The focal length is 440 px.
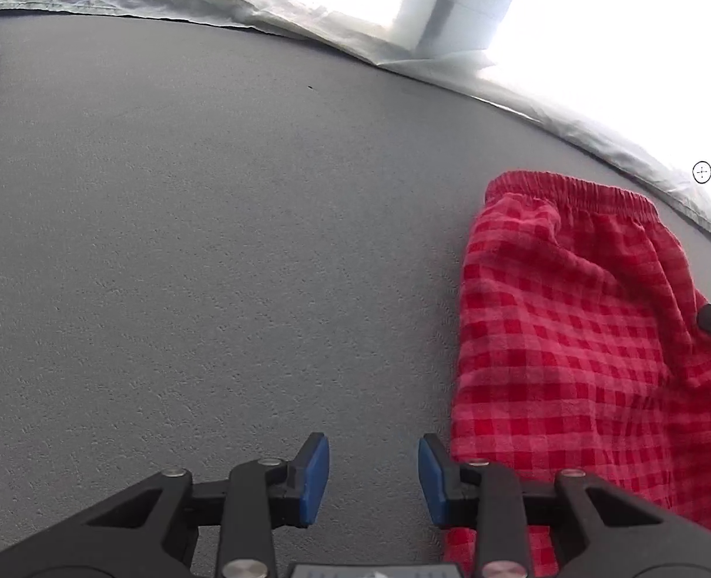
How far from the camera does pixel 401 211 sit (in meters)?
0.255

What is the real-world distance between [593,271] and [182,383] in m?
0.212

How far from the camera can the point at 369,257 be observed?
0.752ft

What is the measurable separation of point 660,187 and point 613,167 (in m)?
0.061

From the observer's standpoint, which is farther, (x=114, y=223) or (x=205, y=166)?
(x=205, y=166)

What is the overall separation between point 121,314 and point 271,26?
0.304 meters

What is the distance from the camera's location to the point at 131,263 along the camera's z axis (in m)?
0.194

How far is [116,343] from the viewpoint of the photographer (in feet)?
0.561

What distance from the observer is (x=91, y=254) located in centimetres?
19.1

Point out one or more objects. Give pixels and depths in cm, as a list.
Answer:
- dark grey table (170, 266): 19.8 cm

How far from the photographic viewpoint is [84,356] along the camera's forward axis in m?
0.164

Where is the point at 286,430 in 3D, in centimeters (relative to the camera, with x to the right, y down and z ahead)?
(-2.8, 5.7, 17.0)

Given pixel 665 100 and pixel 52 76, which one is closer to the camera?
pixel 52 76

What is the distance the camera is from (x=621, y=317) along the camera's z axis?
0.213m

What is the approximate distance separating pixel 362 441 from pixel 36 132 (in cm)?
28.9

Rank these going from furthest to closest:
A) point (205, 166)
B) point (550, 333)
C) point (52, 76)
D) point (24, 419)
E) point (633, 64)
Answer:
point (633, 64), point (52, 76), point (205, 166), point (550, 333), point (24, 419)

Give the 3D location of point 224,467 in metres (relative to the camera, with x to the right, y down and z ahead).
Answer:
(-0.052, 0.068, 0.155)

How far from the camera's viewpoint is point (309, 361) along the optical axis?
0.621 ft
